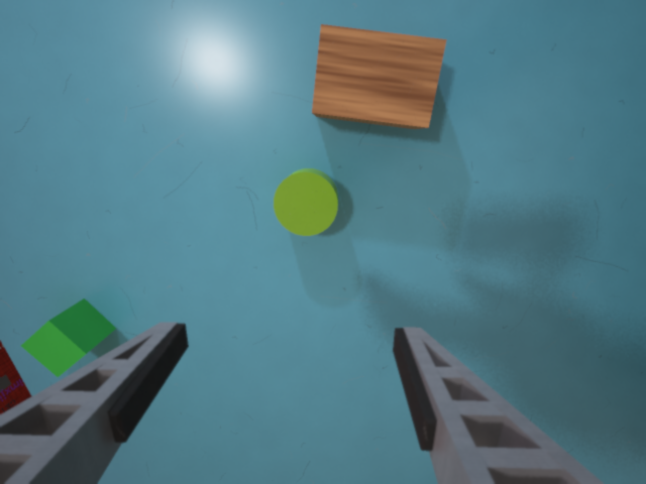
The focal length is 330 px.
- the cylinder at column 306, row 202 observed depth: 20.9 centimeters.
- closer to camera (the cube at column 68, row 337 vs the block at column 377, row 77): The block.
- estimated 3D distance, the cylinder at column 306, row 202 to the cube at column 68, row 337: 19.8 centimeters.
